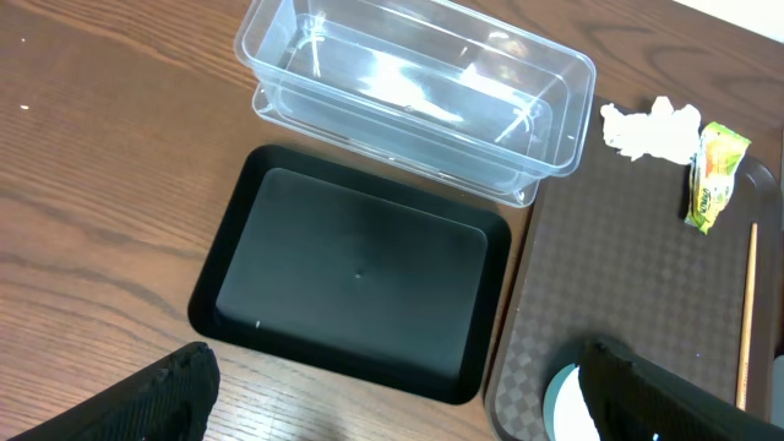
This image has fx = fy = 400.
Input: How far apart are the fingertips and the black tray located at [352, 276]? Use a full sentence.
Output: Measured at the fingertips, my distance to the black tray located at [352, 276] is 30.8 centimeters.
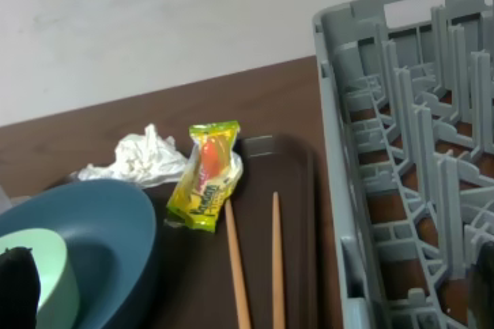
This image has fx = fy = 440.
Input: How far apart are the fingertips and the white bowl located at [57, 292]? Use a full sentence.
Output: Measured at the fingertips, my distance to the white bowl located at [57, 292] is 24.3 centimeters.
